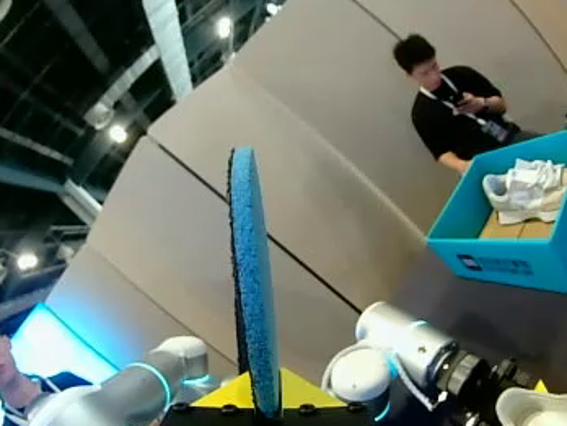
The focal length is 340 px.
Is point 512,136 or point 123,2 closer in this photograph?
point 512,136

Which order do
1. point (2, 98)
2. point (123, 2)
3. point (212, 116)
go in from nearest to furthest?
1. point (212, 116)
2. point (2, 98)
3. point (123, 2)

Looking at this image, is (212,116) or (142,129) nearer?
(212,116)

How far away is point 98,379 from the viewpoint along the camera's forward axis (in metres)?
1.502

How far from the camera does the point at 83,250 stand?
1.802m

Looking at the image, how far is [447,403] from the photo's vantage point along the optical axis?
0.520 metres

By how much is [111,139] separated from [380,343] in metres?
6.151

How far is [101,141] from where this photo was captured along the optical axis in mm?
5462

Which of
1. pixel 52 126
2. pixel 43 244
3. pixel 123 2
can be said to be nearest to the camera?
pixel 123 2

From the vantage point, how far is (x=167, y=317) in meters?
1.890

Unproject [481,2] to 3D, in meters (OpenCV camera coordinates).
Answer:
(1.258, -1.369, 1.616)

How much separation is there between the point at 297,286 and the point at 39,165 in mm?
5428

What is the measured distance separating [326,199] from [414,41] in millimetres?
959

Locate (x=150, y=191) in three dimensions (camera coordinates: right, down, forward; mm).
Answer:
(-681, -118, 1678)

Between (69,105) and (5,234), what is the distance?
2568 mm

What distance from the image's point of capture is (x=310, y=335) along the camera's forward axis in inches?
68.52

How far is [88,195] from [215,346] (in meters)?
4.910

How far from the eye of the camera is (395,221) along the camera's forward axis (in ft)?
6.539

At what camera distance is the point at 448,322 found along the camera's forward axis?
0.694 m

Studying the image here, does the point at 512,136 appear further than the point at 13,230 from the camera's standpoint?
No

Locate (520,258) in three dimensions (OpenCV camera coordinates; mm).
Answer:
(425, 71, 505)

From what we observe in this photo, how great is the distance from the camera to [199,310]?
1.856 meters

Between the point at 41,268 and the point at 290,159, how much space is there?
5810 mm
